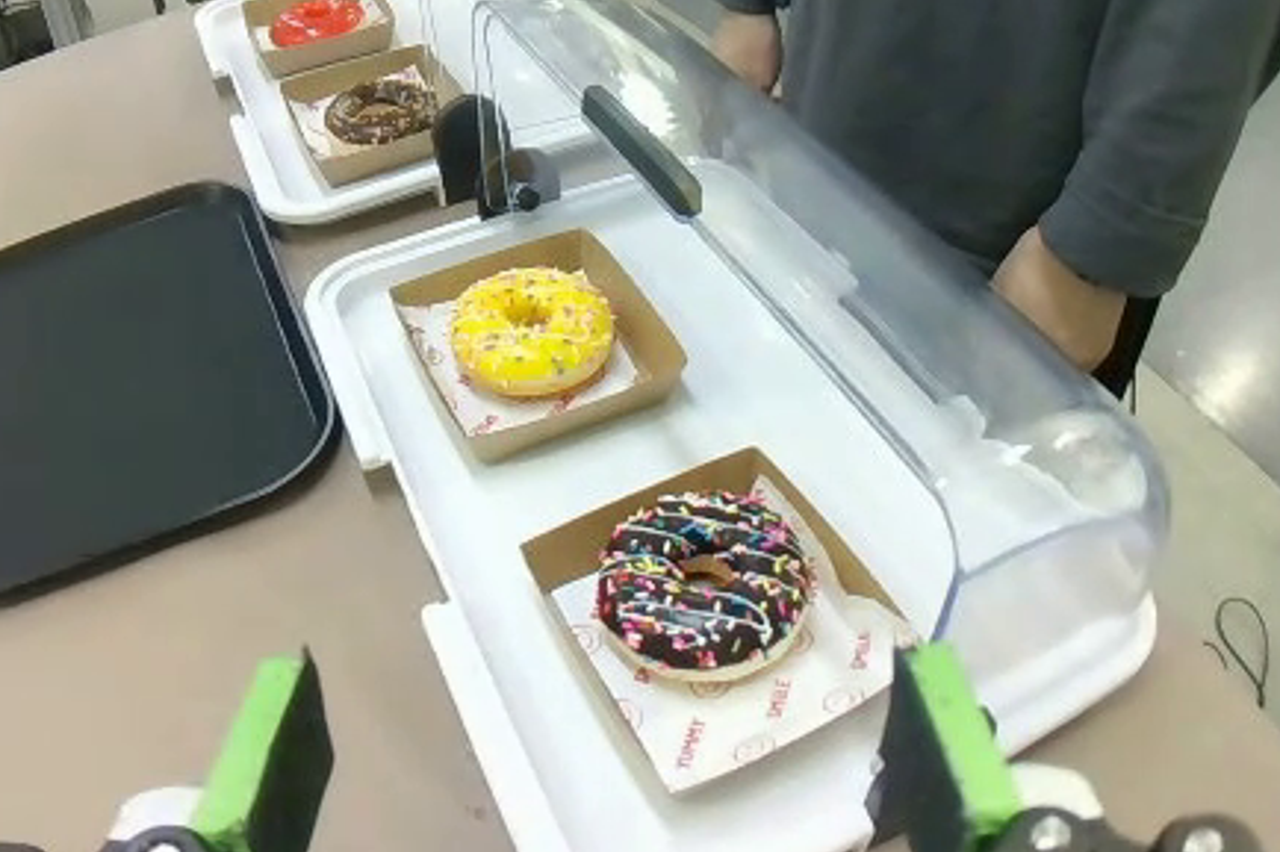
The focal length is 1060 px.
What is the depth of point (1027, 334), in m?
0.375
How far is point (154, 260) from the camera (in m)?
0.726
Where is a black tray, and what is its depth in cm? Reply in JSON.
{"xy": [128, 393], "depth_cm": 62.5}
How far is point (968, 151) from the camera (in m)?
0.640
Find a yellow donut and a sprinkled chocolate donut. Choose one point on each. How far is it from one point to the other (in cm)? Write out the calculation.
Yellow donut: at (535, 334), depth ≈ 58.1 cm
Sprinkled chocolate donut: at (703, 588), depth ≈ 44.4 cm
Offset across the image ≈ 13.3 cm
Depth offset = 58.1 - 44.4 = 13.7 cm
Straight-line distance = √(offset across the image² + depth offset²) = √(13.3² + 13.7²) = 19.1 cm
